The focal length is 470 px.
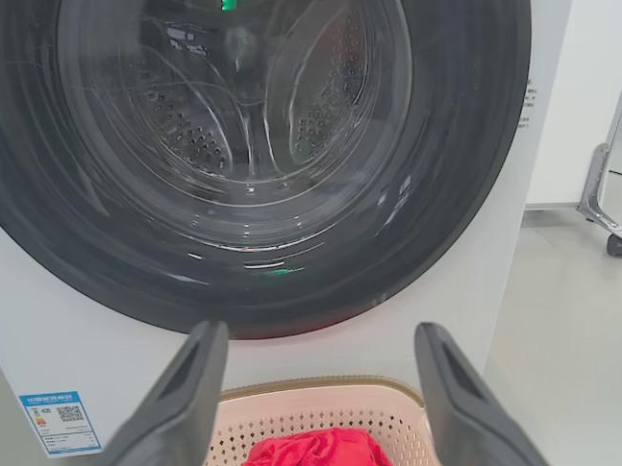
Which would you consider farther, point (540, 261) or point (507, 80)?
point (540, 261)

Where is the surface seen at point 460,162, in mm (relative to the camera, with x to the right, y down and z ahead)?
(134, -61, 425)

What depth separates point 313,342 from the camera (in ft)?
1.789

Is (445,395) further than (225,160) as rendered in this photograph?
No

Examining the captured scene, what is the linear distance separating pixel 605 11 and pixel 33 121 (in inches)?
43.44

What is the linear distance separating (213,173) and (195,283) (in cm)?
11.4

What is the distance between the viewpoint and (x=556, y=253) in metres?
1.133

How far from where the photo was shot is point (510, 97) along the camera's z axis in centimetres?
40.0

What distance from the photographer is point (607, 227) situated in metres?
1.140

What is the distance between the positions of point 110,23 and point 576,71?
1.011 metres

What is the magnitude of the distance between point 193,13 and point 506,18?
0.839 ft

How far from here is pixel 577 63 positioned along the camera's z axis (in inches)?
41.37

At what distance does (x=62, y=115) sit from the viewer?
16.54 inches

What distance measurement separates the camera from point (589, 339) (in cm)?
83.0

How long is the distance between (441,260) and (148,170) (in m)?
0.321

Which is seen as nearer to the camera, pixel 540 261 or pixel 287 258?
pixel 287 258

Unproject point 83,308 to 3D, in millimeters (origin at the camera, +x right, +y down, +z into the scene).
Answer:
(-235, 80, 488)

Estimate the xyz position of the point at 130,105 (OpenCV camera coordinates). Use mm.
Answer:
(-163, -114, 446)

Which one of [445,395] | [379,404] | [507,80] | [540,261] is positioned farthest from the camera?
[540,261]

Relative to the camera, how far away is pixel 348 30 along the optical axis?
1.416 feet

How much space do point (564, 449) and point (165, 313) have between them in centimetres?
56.6

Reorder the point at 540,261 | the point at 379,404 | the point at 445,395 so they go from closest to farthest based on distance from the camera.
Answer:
the point at 445,395 < the point at 379,404 < the point at 540,261

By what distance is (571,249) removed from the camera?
1.152 m
